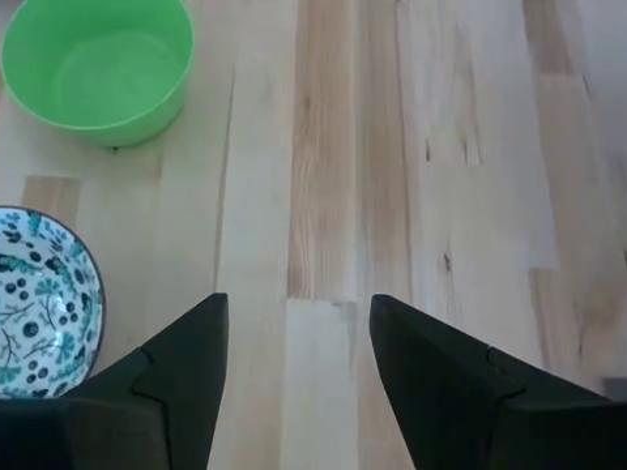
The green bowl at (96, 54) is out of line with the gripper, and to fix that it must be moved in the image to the right.
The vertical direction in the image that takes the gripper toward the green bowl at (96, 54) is up.
